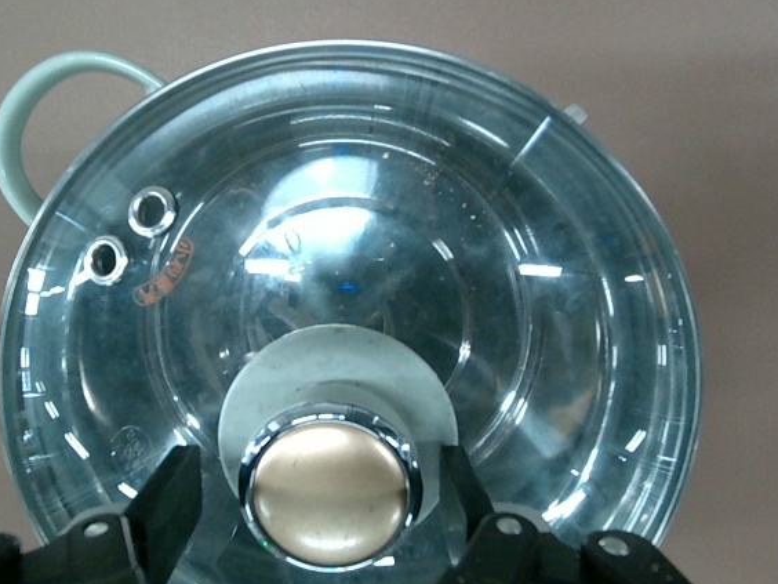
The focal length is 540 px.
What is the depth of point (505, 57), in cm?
30.2
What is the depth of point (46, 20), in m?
0.294
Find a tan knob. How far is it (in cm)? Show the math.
Position in the image: (328, 486)
Opposite edges: (276, 437), (384, 545)
Apparent span = sqrt((384 - 276)^2 + (545 - 437)^2) = 153 px
Actual span: about 3.7 cm
Depth = focal length * actual span / apparent span = 540 * 3.7 / 153 = 13.1 cm
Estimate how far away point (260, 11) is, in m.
0.295
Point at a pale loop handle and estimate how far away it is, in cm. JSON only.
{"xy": [20, 120], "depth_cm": 19.1}
